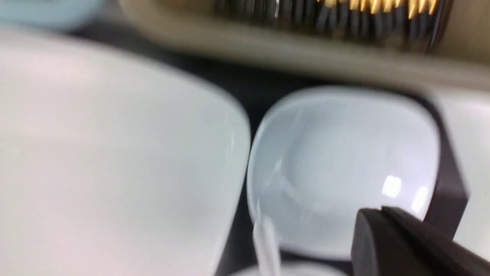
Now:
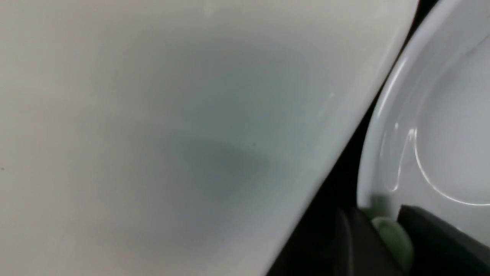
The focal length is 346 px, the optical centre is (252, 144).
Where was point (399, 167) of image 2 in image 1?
[285, 186]
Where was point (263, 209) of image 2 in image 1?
[217, 220]
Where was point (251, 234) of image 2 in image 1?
[213, 235]
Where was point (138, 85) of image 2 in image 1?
[141, 166]
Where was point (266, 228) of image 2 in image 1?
[221, 231]
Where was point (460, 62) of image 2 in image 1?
[301, 128]
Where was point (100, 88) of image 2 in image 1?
[124, 170]
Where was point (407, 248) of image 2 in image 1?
on the gripper
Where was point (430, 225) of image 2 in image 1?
on the gripper
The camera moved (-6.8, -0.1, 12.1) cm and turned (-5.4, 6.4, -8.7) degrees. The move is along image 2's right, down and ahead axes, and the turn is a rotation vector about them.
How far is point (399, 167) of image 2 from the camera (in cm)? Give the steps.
Same point in image 1: (285, 186)
Lens distortion: small
Corrected for the turn = (285, 186) rotated by (5.4, -6.4, 8.7) degrees = (242, 155)
Disparity in x = 242 - 399 = -157 px
Pixels from centre = 242 - 252 = -10 px
Depth = (focal length × move right - pixels from centre × move ahead) / disparity = (346 × (-6.8) - (-10) × 12.1) / (-157) = (-2352.8 - (-121)) / (-157) = -2231.8 / (-157) = 14.2 cm
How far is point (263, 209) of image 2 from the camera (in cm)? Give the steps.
Same point in image 1: (217, 220)
Lens distortion: small
Corrected for the turn = (217, 220) rotated by (5.4, -6.4, 8.7) degrees = (170, 179)
Disparity in x = 170 - 263 = -93 px
Pixels from centre = 170 - 252 = -82 px
Depth = (focal length × move right - pixels from centre × move ahead) / disparity = (346 × (-6.8) - (-82) × 12.1) / (-93) = (-2352.8 - (-992.2)) / (-93) = -1360.6 / (-93) = 14.6 cm
